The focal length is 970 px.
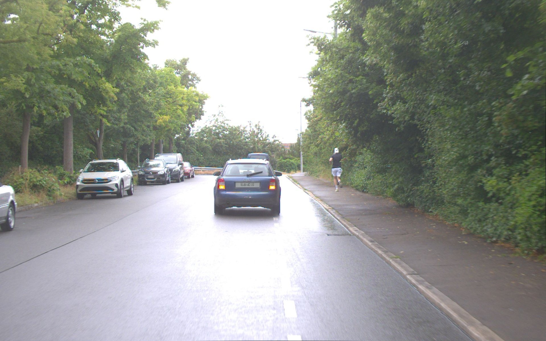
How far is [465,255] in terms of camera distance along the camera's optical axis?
14063 millimetres

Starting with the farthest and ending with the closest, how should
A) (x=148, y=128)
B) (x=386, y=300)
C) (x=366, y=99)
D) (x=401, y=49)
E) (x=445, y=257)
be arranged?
(x=148, y=128), (x=366, y=99), (x=401, y=49), (x=445, y=257), (x=386, y=300)

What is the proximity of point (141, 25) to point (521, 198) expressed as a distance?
97.4ft

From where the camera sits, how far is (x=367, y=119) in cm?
2444

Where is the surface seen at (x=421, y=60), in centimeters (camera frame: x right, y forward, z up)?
(279, 1804, 196)

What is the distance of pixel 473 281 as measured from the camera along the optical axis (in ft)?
37.4

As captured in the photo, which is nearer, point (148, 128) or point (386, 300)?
point (386, 300)

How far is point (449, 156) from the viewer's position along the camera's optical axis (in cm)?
1899

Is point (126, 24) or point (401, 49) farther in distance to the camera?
point (126, 24)

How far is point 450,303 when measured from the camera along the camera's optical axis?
9852 mm

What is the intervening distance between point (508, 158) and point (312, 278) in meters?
4.96

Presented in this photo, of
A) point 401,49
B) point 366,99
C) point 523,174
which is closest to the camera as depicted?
point 523,174

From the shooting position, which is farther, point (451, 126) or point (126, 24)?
point (126, 24)

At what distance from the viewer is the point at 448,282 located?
454 inches

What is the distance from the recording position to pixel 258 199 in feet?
79.0

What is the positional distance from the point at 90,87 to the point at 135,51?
2664 mm

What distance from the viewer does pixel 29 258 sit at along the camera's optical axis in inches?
582

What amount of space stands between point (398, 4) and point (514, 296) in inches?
345

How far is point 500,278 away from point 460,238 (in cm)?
554

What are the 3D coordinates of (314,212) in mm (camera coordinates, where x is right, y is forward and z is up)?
(1168, 26378, -1220)

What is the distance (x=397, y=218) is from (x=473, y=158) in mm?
6172

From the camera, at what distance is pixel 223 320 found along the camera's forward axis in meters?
9.16

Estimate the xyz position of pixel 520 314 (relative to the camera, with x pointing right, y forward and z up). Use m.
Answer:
(2.30, 8.96, -1.35)
